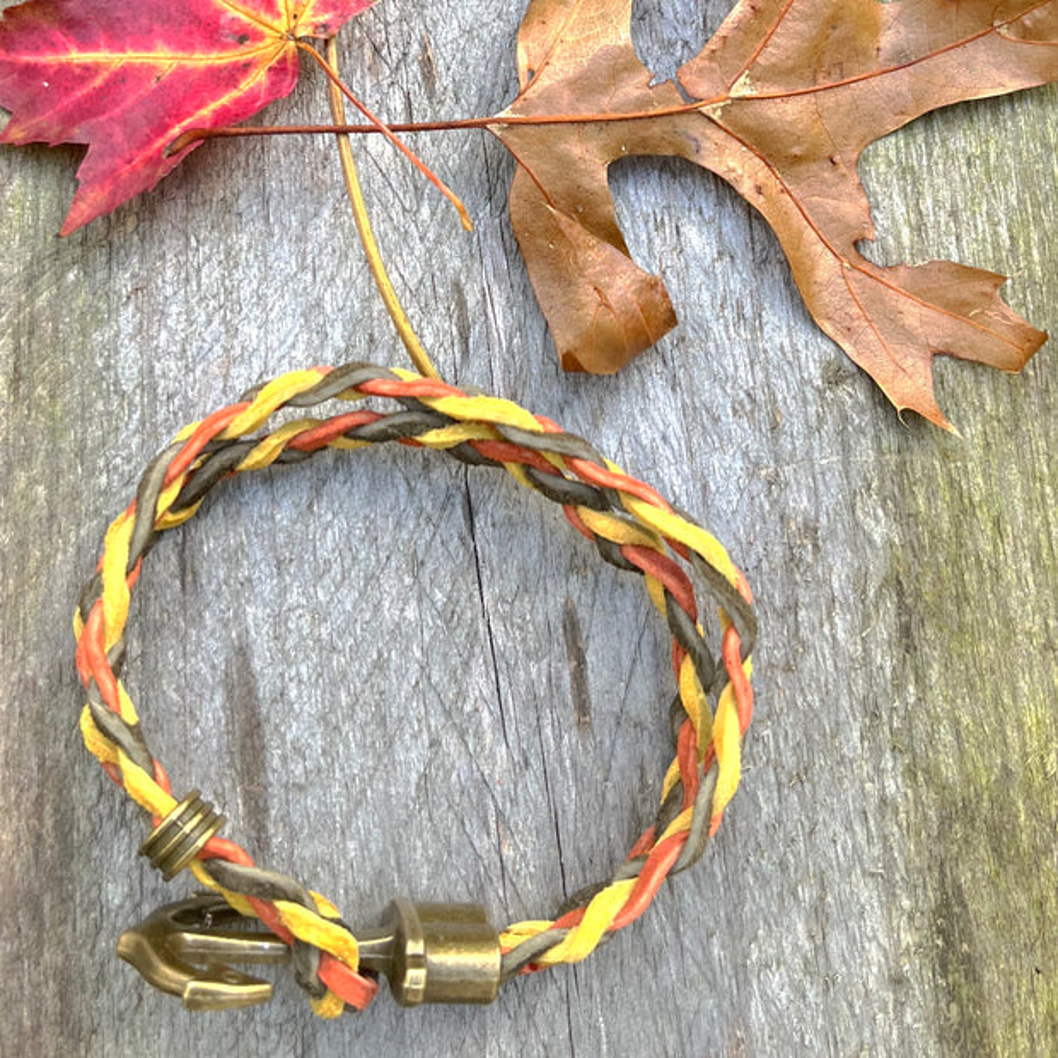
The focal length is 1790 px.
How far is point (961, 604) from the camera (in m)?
0.213
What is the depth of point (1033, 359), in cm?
21.9
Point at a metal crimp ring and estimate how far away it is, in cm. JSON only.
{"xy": [181, 835], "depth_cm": 18.1}
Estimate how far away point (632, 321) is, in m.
0.207
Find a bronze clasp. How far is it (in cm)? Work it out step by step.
Location: (388, 951)
Endpoints: (118, 951), (500, 954)
Span in the image = √((500 - 118)² + (954 - 951)²) = 382 px
Physical span ≈ 3.9 cm
Depth = focal length · physical span / span in the image = 1790 · 3.9 / 382 = 18.3 cm
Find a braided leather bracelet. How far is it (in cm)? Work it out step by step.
Location: (412, 932)
Endpoints: (161, 983), (616, 471)
Span in the image = √((616 - 161)² + (983 - 471)²) = 685 px
Physical span ≈ 7.3 cm
Depth = focal length · physical span / span in the image = 1790 · 7.3 / 685 = 19.1 cm
